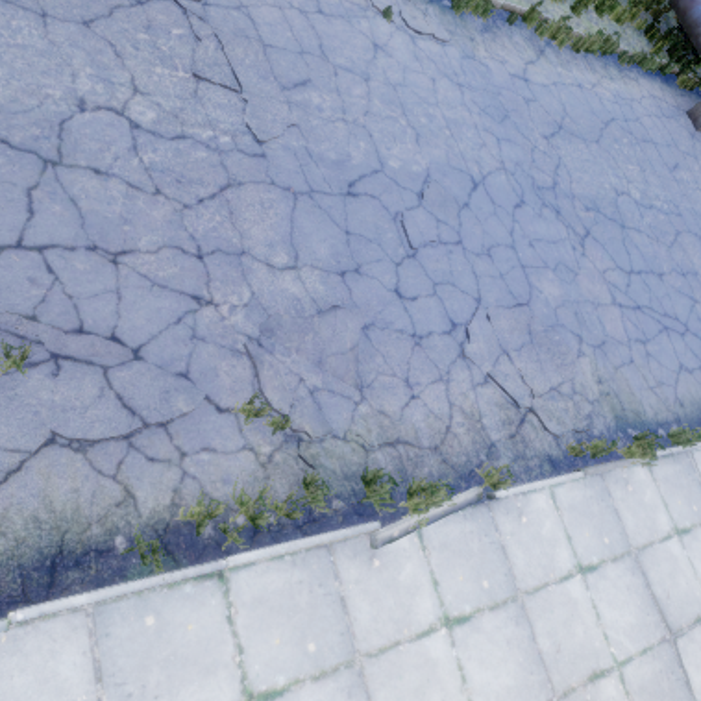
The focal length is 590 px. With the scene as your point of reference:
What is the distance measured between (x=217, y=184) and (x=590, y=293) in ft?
19.1

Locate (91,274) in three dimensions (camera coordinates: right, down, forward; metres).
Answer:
(-2.32, -0.67, 5.37)

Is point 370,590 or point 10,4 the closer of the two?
point 370,590

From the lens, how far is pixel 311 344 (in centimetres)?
610

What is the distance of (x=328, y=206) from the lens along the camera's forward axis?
718cm

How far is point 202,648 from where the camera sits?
14.6 ft

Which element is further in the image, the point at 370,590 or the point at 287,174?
the point at 287,174

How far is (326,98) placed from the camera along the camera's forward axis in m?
8.06

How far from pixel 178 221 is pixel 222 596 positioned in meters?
3.63

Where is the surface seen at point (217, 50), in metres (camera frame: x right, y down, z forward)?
(-1.62, -3.63, 7.39)

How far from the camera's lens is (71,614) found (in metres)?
4.15

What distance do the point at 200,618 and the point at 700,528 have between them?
6804mm

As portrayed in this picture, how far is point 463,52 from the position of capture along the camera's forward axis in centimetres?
1040

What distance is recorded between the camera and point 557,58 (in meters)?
12.2

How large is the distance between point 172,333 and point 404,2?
7.77 metres

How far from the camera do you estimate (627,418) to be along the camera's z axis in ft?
26.8

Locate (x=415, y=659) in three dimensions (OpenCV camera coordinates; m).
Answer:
(0.58, 2.78, 5.18)

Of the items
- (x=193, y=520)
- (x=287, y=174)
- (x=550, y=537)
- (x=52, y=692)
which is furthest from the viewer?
(x=287, y=174)

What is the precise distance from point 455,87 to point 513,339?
4.61 meters

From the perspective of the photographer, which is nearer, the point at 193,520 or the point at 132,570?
the point at 132,570

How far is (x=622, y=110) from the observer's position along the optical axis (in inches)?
498

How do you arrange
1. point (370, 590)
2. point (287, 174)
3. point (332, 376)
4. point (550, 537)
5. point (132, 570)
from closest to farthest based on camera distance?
point (132, 570) < point (370, 590) < point (332, 376) < point (550, 537) < point (287, 174)

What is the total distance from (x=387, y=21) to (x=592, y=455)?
738cm
